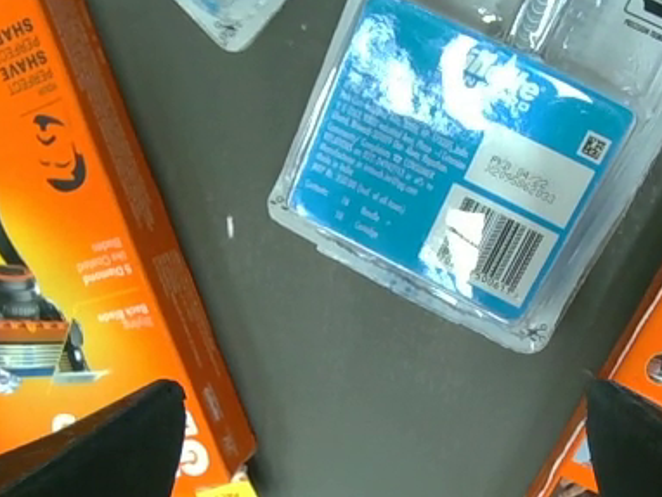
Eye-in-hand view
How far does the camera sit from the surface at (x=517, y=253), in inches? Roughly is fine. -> 8in
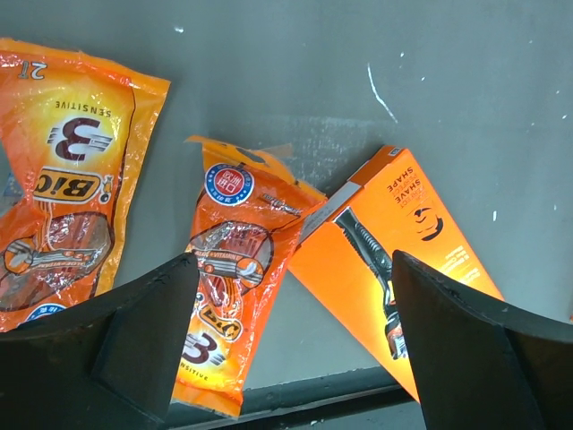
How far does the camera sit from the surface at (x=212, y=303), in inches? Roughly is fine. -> 8in
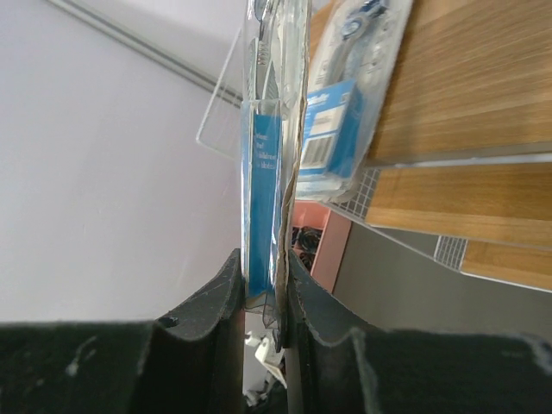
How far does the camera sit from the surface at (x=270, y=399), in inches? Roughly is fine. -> 20in
